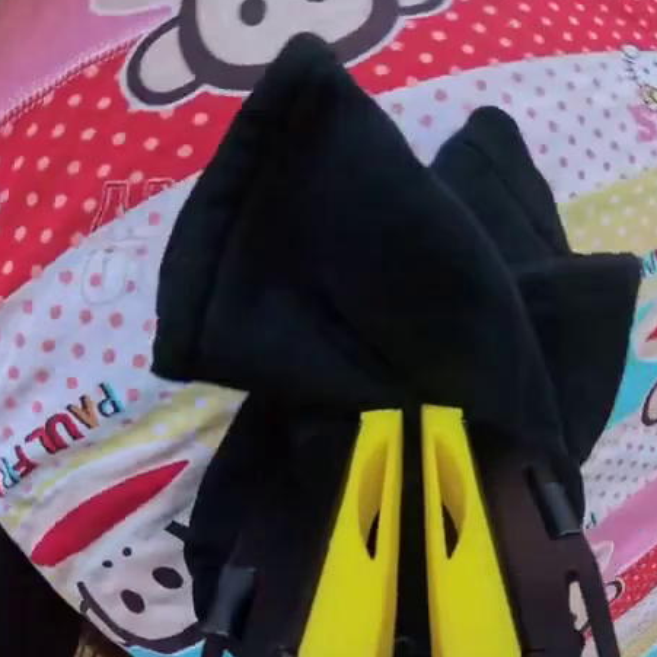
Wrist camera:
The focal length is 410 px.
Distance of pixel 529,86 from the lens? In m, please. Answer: around 0.246 metres
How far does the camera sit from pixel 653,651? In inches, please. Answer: around 15.8 inches
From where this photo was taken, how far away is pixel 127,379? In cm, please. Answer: around 23.9 centimetres
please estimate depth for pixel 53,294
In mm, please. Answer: around 225 millimetres
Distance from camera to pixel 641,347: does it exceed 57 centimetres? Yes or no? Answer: no
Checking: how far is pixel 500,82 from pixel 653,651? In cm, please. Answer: around 86.2 centimetres
